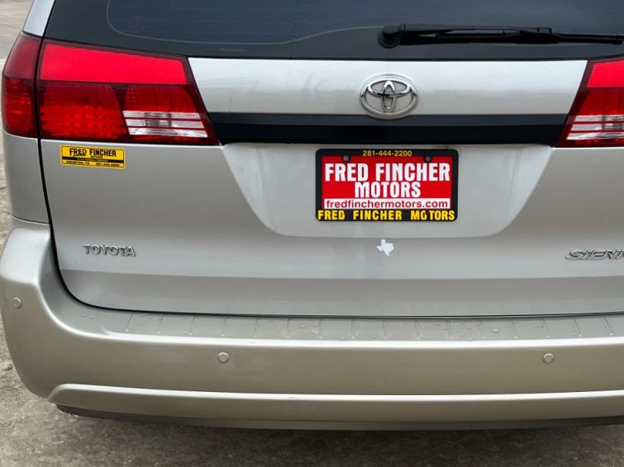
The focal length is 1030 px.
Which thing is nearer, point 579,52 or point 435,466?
point 579,52

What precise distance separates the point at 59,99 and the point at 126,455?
1.32 metres

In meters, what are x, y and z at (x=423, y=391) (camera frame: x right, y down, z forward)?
(0.27, 0.38, 2.52)

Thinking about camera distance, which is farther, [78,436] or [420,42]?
[78,436]

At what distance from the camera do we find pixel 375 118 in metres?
2.42

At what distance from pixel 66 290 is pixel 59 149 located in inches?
14.4

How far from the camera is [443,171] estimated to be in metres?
2.50

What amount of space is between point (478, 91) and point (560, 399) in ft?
2.56

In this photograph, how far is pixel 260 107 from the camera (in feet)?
8.00

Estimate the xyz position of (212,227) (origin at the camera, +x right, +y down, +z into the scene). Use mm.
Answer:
(-243, -17, 2556)

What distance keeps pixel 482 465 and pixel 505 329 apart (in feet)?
2.87

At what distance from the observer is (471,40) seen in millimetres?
2441

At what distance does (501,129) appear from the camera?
2.44 m

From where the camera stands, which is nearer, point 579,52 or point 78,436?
point 579,52

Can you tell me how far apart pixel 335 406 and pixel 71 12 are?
3.86 feet

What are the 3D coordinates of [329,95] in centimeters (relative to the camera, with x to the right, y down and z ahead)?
(4, -33, 242)

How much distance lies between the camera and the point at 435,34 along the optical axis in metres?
2.44

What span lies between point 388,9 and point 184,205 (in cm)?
69

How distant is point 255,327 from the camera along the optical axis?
2574 mm

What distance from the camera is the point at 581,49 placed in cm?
246

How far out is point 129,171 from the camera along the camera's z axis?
2541mm
